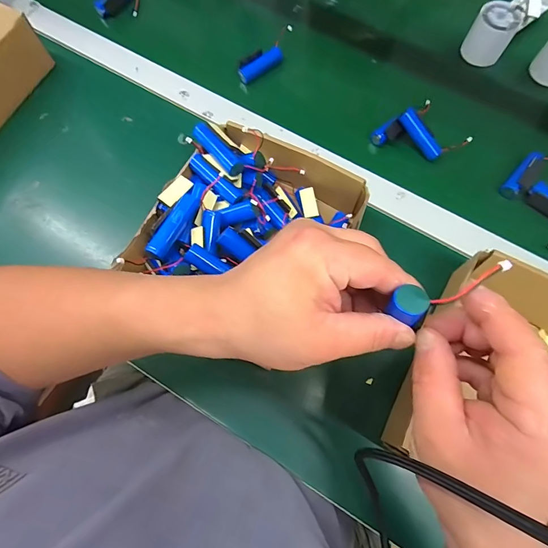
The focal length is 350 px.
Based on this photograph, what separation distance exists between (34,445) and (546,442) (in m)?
0.265

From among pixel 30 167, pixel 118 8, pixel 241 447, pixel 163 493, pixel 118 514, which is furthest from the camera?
pixel 118 8

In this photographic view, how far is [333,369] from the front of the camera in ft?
1.179

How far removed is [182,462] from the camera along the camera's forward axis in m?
0.262

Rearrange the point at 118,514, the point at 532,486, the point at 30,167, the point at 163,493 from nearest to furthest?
the point at 532,486
the point at 118,514
the point at 163,493
the point at 30,167

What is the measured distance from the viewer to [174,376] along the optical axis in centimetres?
36.5

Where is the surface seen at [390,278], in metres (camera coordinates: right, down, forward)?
(0.061, 0.002, 0.185)

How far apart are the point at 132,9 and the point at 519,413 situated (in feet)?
2.161

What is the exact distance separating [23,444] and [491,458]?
249 millimetres

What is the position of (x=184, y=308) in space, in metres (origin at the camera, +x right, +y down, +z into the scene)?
(-0.049, 0.019, 0.195)

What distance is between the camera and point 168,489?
23.2cm

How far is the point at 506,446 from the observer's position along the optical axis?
14.7 cm

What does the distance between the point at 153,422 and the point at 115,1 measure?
1.871ft

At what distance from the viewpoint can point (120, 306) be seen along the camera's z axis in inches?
8.12

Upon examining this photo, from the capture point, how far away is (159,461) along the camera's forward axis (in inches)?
9.86

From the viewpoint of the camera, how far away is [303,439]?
1.176ft

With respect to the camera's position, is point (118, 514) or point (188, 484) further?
point (188, 484)

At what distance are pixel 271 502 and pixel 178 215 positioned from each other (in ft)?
0.830

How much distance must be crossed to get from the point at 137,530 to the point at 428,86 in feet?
3.422

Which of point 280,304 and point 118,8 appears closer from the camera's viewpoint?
point 280,304

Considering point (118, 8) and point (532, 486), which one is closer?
point (532, 486)

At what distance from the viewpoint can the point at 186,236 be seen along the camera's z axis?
0.336 meters

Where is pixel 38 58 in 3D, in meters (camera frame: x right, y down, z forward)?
(-0.307, -0.281, 0.460)
